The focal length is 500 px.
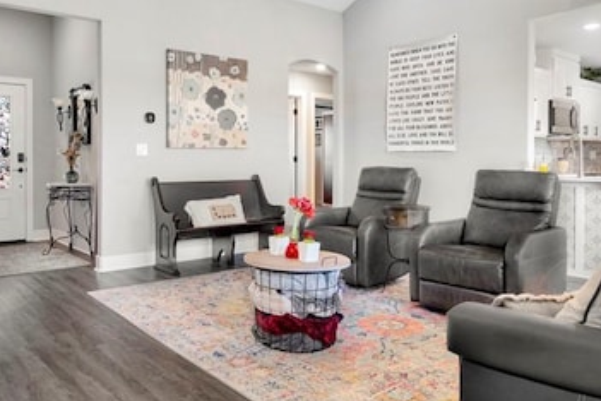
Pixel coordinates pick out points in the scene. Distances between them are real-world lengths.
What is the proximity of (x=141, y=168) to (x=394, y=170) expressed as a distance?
8.30 ft

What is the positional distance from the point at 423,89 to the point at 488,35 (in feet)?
2.84

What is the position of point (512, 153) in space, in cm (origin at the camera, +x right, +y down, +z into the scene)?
(203, -47, 511)

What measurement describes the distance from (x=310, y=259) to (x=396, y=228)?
5.19 feet

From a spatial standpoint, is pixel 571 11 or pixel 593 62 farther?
pixel 593 62

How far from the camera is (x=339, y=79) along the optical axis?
6776 millimetres

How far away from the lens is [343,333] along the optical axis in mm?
3253

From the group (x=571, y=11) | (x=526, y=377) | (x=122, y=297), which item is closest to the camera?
(x=526, y=377)

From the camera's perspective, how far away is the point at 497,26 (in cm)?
516

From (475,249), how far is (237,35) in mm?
3553

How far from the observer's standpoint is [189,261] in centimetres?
536

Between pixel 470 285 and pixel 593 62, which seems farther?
pixel 593 62

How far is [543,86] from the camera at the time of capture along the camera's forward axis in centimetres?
588

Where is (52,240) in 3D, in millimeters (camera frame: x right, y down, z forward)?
(-3065, 491, 5908)

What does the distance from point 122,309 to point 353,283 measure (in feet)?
6.16

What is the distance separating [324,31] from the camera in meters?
6.52

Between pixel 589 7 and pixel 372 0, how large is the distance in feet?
8.16

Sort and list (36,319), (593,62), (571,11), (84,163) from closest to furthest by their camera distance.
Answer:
(36,319) < (571,11) < (84,163) < (593,62)

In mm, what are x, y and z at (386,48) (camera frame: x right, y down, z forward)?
(1015, -1864, 6182)

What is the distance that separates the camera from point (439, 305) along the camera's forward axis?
3741mm

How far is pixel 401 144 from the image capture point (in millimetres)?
6035

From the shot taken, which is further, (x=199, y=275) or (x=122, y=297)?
(x=199, y=275)

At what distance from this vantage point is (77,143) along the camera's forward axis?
5.72 meters
